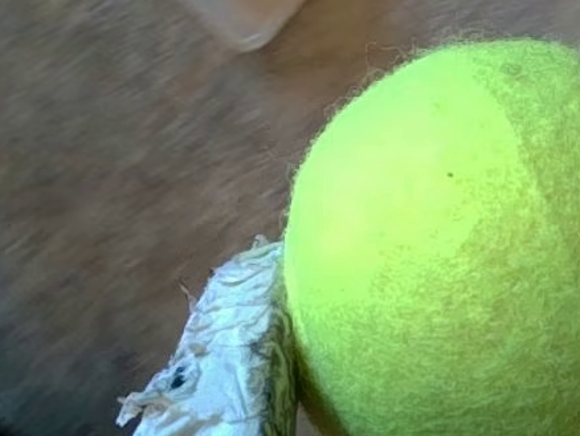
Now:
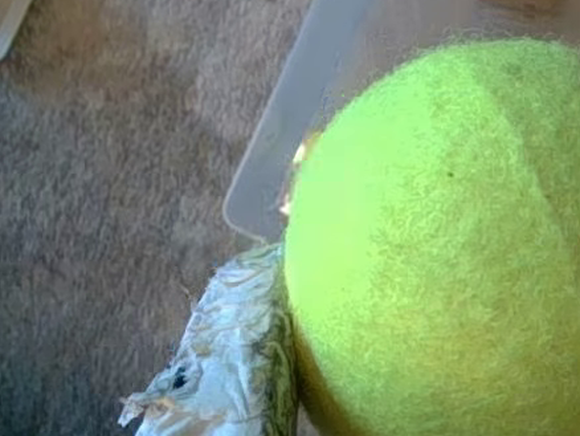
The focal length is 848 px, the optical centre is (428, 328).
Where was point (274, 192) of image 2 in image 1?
hidden
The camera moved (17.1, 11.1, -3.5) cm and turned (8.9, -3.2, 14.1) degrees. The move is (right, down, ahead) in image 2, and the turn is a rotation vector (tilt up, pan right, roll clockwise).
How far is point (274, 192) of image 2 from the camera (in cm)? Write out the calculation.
Match in image 1: hidden, so can't triangulate
Estimated depth ≈ 53.6 cm
